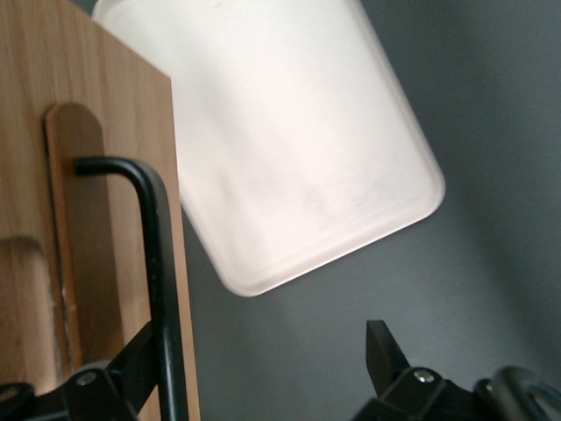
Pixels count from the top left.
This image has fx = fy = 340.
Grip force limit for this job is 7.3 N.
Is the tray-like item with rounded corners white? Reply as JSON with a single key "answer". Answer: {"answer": "yes"}
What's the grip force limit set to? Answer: The grip force limit is 7.3 N.
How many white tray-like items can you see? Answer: There is one white tray-like item.
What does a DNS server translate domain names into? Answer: IP addresses
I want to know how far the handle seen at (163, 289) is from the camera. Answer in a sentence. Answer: The handle seen at (163, 289) has a depth from the camera of 12.4 centimetres.
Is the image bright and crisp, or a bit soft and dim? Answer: It's a bit soft and dim, with shadowy areas on the grey surface.
